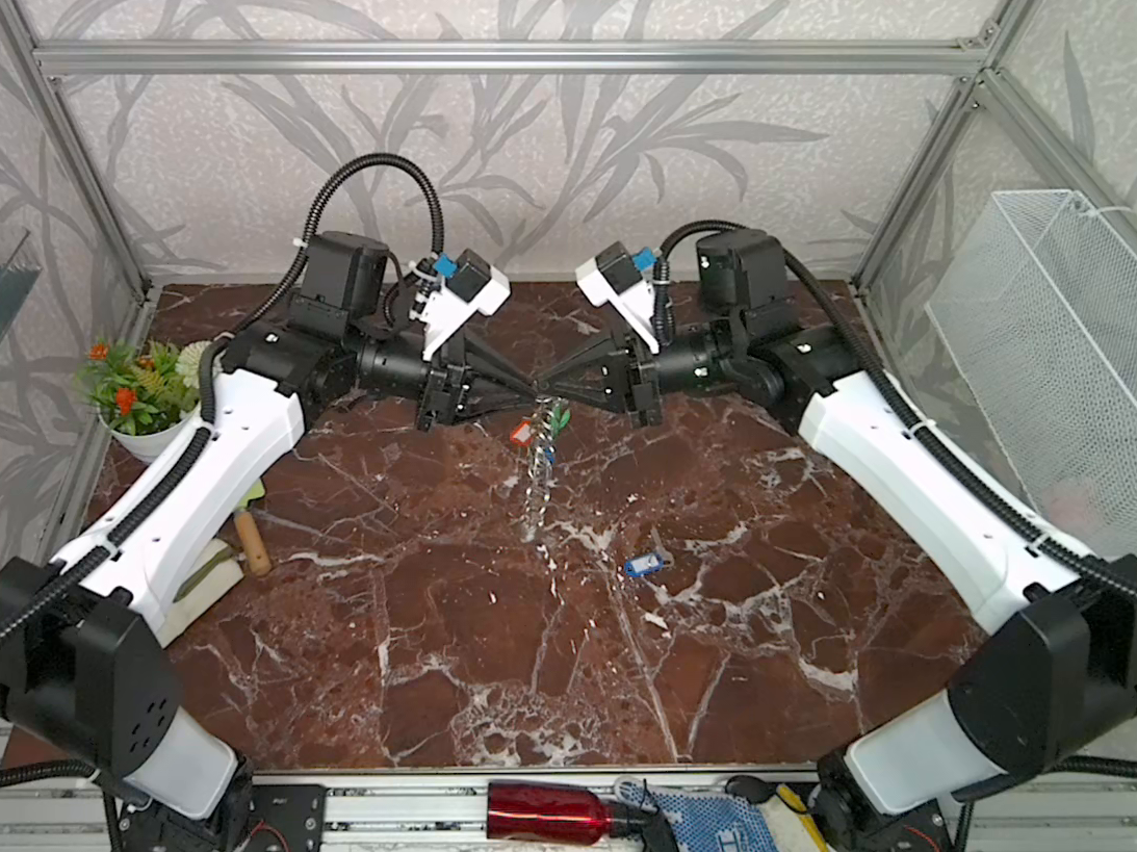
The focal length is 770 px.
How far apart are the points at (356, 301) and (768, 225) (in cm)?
83.6
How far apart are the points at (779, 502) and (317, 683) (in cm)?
61.0
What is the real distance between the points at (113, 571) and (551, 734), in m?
0.547
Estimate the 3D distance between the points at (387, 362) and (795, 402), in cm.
32.2
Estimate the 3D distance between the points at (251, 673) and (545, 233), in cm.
75.6
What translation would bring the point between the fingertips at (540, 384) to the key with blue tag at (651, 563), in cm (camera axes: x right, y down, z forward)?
15.6, 22.8, 23.4
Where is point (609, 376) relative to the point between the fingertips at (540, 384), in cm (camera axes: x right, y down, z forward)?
5.8, -0.8, -2.1
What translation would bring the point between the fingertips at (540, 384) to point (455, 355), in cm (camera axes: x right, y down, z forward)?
-7.6, -2.7, -4.6
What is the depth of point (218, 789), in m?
0.635
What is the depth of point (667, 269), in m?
0.635
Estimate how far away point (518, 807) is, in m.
0.721
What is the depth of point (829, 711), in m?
0.826
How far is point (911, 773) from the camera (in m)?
0.590
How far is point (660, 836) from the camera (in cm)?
72.6
